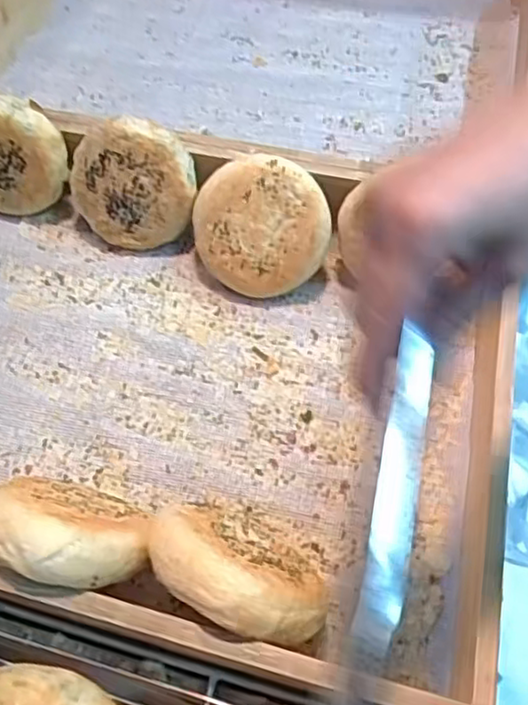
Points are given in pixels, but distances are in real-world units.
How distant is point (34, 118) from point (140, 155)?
0.113m

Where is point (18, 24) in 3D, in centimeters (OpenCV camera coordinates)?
(-30.8, -41.2, 82.2)

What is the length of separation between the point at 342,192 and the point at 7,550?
388 millimetres

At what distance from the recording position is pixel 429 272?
0.256 metres

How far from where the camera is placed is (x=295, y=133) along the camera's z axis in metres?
0.740

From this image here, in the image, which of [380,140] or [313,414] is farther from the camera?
[380,140]

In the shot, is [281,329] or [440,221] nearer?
[440,221]

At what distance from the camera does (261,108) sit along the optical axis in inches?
30.18

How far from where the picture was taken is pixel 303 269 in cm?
58.3

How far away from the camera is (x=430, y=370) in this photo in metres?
0.282

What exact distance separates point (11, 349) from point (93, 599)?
27.4cm

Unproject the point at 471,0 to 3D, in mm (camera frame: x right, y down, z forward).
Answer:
(253, -428, 816)

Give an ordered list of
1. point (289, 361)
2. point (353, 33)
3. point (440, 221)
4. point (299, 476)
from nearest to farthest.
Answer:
1. point (440, 221)
2. point (299, 476)
3. point (289, 361)
4. point (353, 33)

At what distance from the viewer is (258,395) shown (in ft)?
1.825

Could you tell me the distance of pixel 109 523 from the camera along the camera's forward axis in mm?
420

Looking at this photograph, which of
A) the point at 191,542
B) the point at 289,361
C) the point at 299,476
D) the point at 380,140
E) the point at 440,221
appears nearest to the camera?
the point at 440,221

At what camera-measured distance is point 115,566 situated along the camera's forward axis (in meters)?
0.398

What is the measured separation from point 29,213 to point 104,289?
0.128 m

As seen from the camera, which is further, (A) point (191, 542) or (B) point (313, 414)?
(B) point (313, 414)

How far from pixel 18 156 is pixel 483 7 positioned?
58.7 cm

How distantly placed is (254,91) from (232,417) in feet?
1.410

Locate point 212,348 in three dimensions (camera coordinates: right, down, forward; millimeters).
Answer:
(-45, -4, 581)

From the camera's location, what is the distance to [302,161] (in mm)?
601
